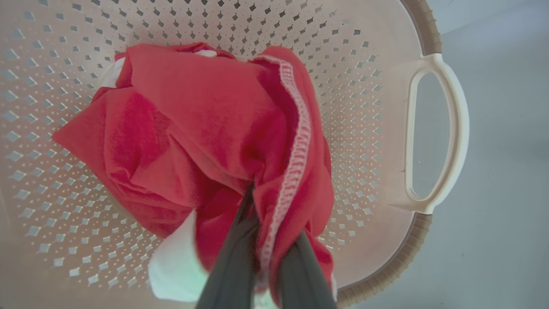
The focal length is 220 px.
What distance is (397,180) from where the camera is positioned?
0.512 feet

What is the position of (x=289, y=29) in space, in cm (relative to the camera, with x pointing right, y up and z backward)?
(1.3, 11.1, -19.2)

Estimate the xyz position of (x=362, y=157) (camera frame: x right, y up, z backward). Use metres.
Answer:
(0.072, -0.003, -0.181)

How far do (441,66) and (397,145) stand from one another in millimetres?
56

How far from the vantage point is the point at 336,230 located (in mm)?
184

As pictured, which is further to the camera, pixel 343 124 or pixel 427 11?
pixel 343 124

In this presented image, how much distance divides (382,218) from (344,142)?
0.068 meters

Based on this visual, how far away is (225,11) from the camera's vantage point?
0.179 meters

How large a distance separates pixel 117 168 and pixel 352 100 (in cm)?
18.7

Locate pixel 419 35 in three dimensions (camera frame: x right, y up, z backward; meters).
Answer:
(0.084, 0.069, -0.124)

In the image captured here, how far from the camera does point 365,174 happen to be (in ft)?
0.586

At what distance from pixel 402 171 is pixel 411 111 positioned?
0.041m

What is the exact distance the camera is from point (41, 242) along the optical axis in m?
0.156

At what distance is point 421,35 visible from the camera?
4.85 inches

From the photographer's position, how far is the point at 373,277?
0.487ft

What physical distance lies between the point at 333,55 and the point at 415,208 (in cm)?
13.2

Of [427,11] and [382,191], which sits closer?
[427,11]

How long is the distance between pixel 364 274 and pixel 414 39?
0.155 meters

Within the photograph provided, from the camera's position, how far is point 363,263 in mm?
158

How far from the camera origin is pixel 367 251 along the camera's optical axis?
0.161 meters
